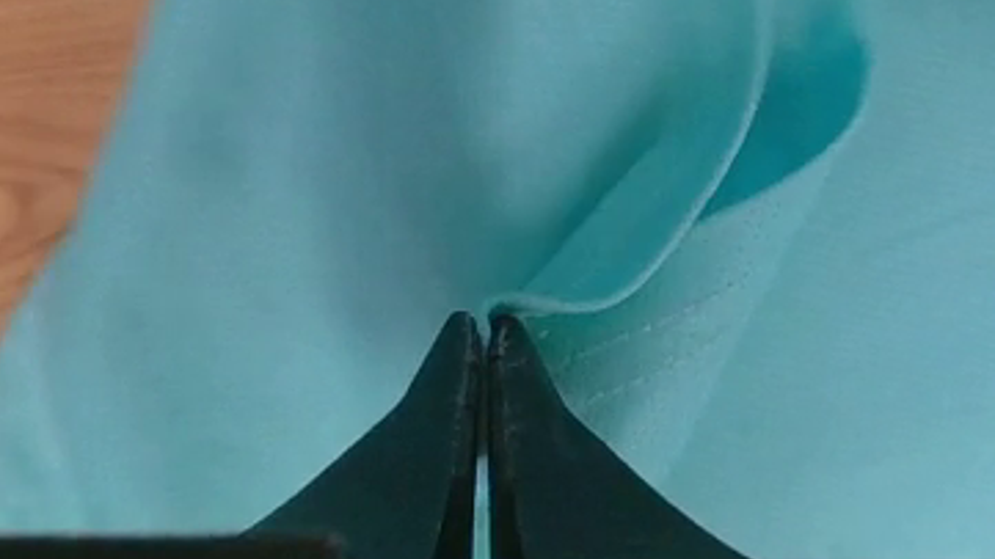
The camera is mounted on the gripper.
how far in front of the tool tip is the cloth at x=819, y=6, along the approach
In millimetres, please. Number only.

33

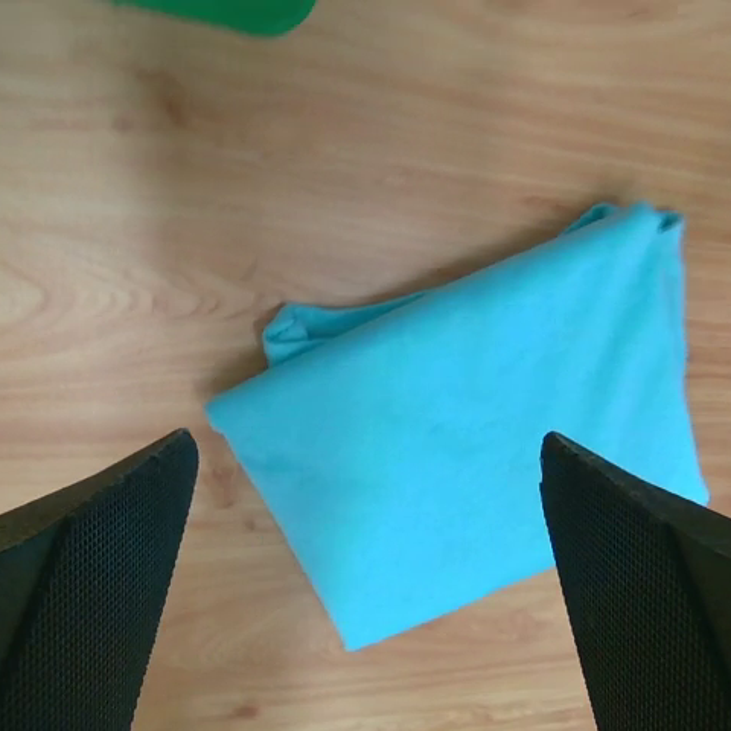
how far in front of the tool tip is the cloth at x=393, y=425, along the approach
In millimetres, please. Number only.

88

